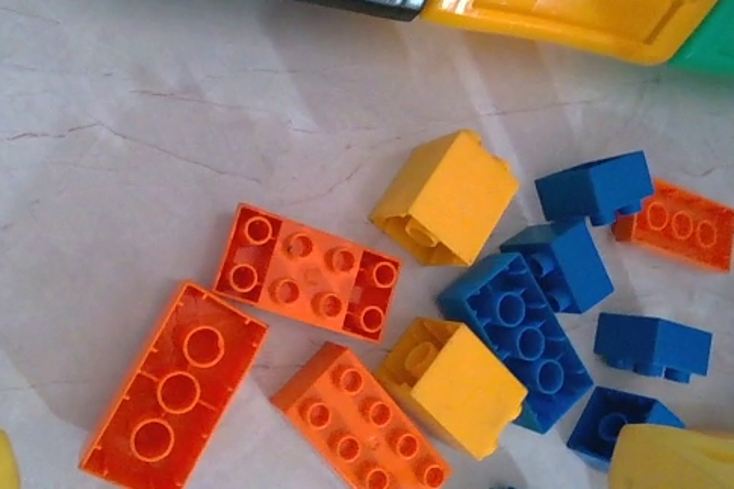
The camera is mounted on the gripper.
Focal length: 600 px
(1) is it lined up with the yellow brick at (442,208) within 2.6 cm or not
Format: JSON
Solution: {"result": false}
(2) is it lined up with the orange brick at (335,401) within 3 cm or not
Format: JSON
Solution: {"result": false}
(3) Is the blue brick at (495,299) inside 10 cm of the manipulator's finger tips? Format: JSON
Solution: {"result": false}
